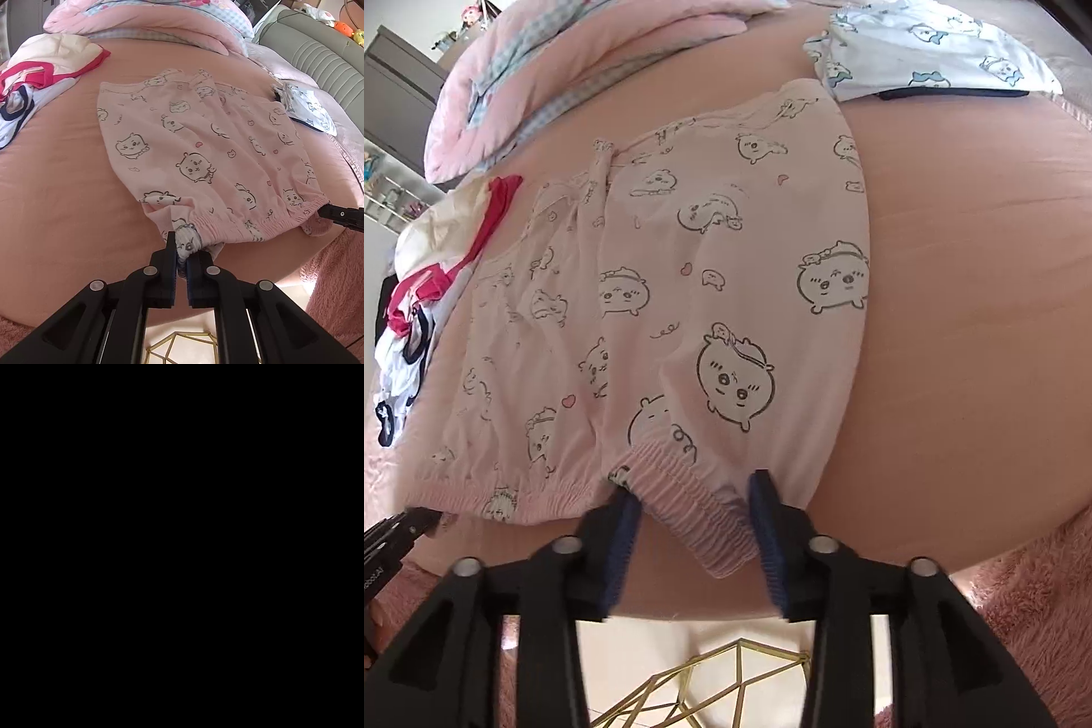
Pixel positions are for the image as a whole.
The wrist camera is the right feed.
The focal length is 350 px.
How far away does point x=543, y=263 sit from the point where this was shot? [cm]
29.5cm

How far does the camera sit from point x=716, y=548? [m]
0.124m

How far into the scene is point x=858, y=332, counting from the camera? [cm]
15.8cm

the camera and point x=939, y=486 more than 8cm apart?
yes

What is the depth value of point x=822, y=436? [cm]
14.5cm

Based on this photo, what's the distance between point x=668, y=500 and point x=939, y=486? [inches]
4.6in

